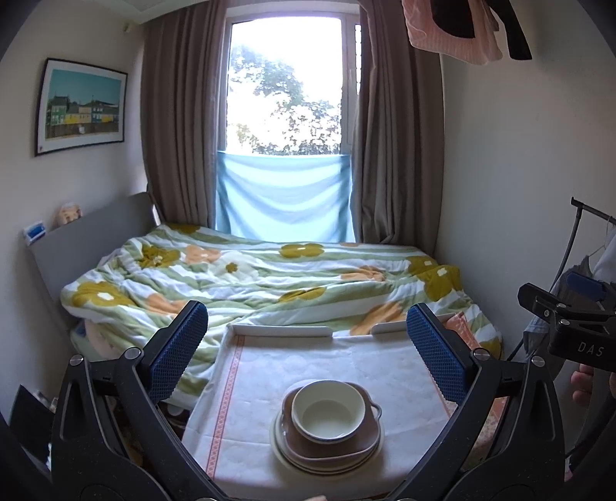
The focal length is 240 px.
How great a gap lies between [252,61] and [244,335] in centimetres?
180.4

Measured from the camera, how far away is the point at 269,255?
1351 mm

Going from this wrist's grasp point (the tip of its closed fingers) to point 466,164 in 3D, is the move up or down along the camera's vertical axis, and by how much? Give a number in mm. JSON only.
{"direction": "up", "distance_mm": 462}

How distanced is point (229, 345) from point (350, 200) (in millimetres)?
1410

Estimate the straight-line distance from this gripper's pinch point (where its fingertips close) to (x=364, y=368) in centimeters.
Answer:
45.7

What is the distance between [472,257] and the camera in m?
1.115

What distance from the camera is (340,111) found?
157.0 centimetres

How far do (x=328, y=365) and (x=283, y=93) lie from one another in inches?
67.09

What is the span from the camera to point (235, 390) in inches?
16.01

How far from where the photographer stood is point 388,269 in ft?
4.105

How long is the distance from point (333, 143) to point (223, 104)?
870mm

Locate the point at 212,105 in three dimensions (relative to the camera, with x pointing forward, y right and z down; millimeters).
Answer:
(1344, -653, -889)

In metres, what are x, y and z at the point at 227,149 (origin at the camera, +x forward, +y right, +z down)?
(1.639, -0.612, -0.654)

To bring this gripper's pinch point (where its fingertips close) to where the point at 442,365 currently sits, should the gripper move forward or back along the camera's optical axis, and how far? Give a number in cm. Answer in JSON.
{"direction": "back", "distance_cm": 5.6}

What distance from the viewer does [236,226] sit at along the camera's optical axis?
1783mm

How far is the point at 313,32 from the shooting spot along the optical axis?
1.319 m

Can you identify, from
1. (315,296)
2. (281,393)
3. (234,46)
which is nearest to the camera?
(281,393)

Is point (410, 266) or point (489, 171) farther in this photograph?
point (410, 266)

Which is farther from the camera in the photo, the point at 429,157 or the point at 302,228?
the point at 302,228

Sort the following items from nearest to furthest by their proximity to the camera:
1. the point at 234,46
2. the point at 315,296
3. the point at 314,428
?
1. the point at 314,428
2. the point at 315,296
3. the point at 234,46

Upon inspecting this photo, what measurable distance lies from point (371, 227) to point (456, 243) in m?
0.619

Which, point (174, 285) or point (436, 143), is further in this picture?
point (436, 143)

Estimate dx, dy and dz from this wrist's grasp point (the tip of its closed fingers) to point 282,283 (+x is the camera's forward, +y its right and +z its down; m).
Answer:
(1.008, -0.128, 0.197)

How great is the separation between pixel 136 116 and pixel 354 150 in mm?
1628

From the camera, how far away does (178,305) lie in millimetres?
931

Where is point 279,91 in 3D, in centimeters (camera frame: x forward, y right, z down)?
(150.9, -21.1, -105.8)

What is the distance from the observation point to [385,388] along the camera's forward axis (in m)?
0.416
